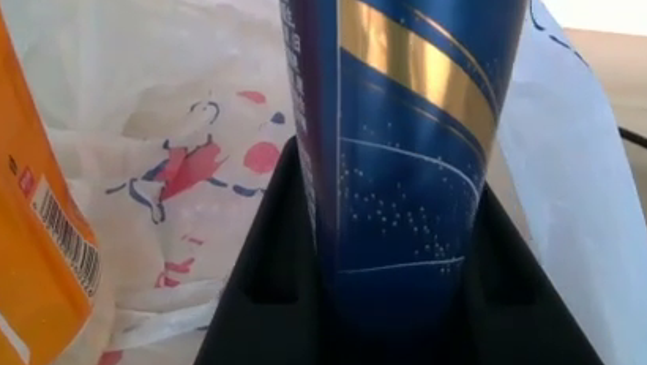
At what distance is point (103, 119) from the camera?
19.9 centimetres

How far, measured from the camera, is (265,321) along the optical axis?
0.07 metres

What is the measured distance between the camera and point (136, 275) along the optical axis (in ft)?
0.51

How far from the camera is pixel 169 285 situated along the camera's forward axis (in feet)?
0.50

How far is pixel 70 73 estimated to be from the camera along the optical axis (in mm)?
205

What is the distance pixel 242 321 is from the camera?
75 mm

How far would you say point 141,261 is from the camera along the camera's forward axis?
160 millimetres

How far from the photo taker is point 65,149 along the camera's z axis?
0.19 meters
